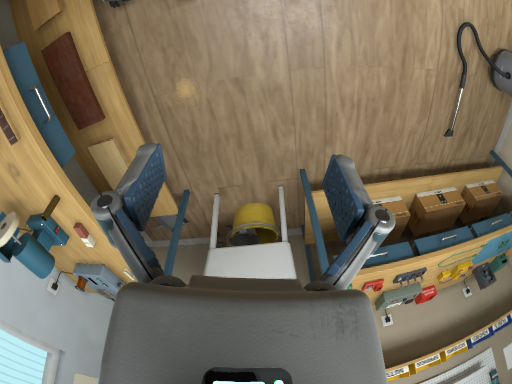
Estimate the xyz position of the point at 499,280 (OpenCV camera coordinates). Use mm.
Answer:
(2260, 822, 1244)

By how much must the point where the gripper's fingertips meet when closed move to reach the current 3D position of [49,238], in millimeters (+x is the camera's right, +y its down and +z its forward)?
(-840, 207, 562)

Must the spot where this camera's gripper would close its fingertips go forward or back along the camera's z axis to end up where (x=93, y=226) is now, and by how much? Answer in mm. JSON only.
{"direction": "forward", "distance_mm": 595}

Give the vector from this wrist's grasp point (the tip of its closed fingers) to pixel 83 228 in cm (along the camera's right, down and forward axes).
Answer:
(-64.7, 15.4, 58.9)

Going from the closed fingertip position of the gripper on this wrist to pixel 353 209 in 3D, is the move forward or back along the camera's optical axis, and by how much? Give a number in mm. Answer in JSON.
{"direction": "back", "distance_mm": 32}

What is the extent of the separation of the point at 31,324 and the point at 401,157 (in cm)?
271.4

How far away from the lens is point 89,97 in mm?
979

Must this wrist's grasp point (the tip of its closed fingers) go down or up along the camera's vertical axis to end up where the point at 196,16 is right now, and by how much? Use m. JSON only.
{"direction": "up", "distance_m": 0.892}

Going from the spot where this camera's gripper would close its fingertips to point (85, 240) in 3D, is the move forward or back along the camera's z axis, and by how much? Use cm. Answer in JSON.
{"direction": "forward", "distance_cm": 61.3}

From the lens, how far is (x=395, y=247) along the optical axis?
3.619ft

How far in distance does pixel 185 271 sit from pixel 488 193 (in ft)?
9.40

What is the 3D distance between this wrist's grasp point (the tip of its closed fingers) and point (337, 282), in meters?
0.08

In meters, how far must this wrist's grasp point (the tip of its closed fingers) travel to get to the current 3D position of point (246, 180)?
1.62

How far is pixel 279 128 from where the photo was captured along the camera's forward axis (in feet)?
4.78

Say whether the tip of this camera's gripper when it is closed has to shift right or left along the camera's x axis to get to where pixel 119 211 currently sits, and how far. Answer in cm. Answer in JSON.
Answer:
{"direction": "left", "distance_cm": 5.0}

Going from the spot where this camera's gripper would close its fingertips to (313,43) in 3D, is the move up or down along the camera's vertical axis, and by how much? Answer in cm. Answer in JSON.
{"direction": "up", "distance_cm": 78.6}

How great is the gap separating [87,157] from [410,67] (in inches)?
85.17

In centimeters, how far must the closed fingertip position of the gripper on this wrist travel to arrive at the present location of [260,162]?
151.9

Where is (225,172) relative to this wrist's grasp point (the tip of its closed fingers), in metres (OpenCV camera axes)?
(-0.214, -0.124, 1.562)

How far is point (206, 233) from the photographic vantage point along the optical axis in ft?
7.22
